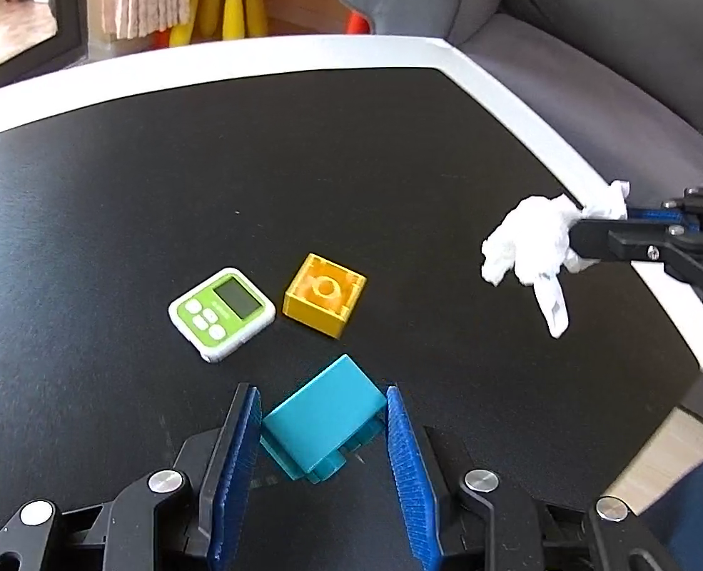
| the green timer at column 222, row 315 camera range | 8.7 in |
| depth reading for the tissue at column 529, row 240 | 7.0 in |
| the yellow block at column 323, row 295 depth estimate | 8.8 in |
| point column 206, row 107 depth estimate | 13.4 in |
